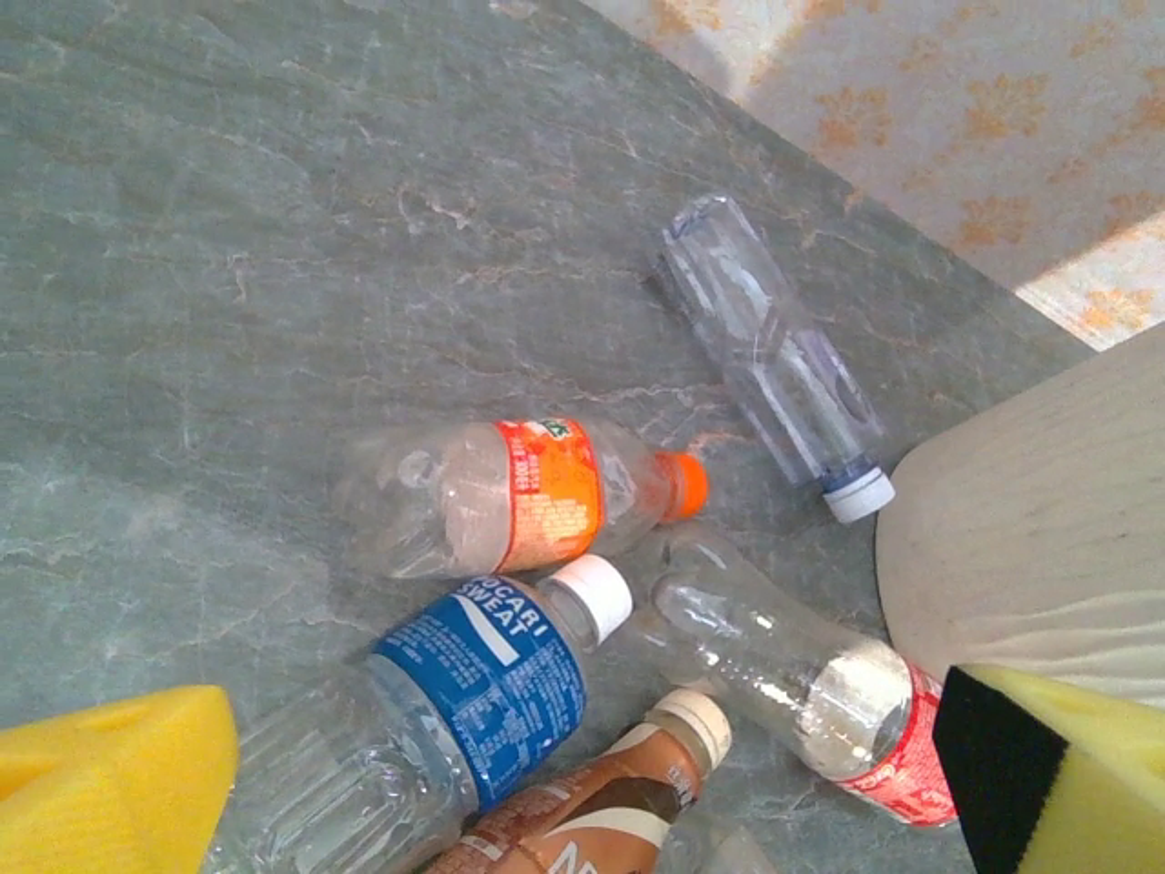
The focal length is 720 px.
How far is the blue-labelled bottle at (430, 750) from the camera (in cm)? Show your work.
True size ≈ 5.6 cm
Edge pixels: (366, 658), (473, 812)
Size in the image = √((473 − 366)² + (812 − 658)²) = 188 px
Depth = focal length × true size / size in the image = 720 × 5.6 / 188 = 21.4 cm
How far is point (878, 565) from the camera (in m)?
0.39
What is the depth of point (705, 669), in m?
0.27
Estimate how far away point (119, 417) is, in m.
0.25
